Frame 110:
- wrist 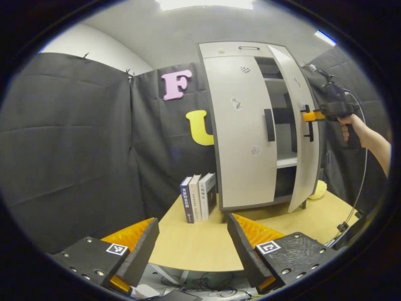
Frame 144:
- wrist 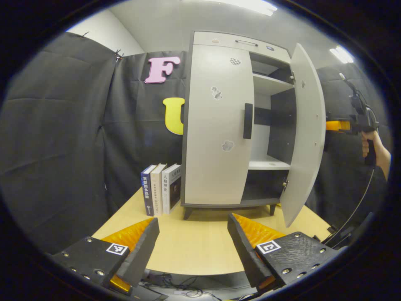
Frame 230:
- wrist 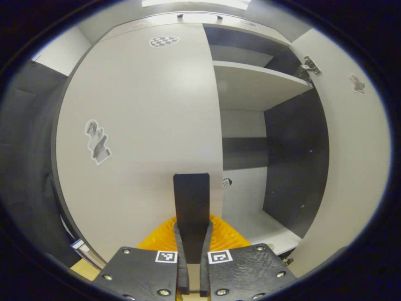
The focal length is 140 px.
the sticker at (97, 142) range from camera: 13.0 centimetres
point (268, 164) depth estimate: 43.6 centimetres
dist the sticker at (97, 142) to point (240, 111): 41.8 centimetres
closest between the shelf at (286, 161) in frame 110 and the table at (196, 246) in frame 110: the table
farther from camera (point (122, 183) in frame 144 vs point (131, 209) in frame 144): point (122, 183) in frame 144
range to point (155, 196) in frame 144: 61.9 centimetres
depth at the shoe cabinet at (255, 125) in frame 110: 53.2 centimetres
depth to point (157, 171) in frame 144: 62.5 centimetres
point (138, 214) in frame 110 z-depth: 95.5 centimetres
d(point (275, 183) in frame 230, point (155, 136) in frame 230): 41.9 centimetres
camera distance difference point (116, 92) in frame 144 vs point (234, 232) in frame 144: 74.4 centimetres
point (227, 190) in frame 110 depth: 59.6 centimetres
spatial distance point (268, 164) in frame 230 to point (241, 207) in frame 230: 20.2 centimetres
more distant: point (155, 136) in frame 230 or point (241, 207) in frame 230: point (241, 207) in frame 230
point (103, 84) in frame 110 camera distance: 74.6 centimetres
